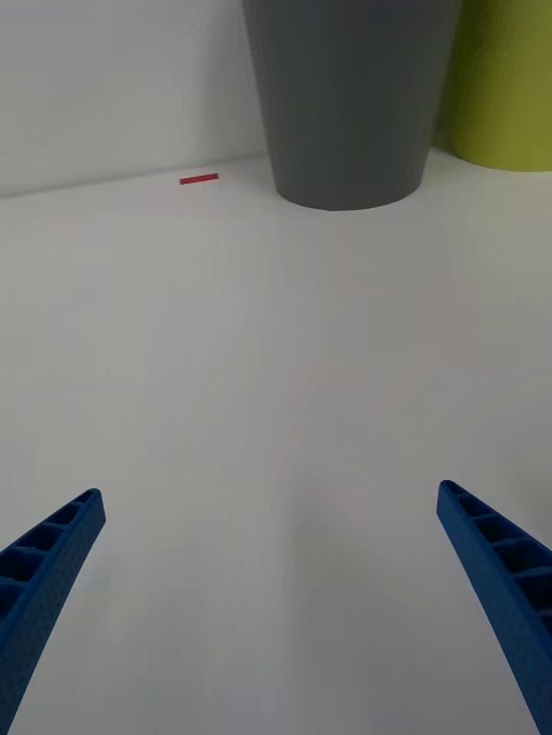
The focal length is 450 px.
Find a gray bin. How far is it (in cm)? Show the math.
Position in the image: (339, 103)
Opposite edges: (261, 105), (437, 105)
Size in the image = 437 - 261 = 176 px
Physical size ≈ 15.7 cm
Depth = focal length × physical size / size in the image = 450 × 15.7 / 176 = 40.1 cm
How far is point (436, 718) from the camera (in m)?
0.138
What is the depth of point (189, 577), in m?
0.183
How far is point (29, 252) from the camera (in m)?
0.438
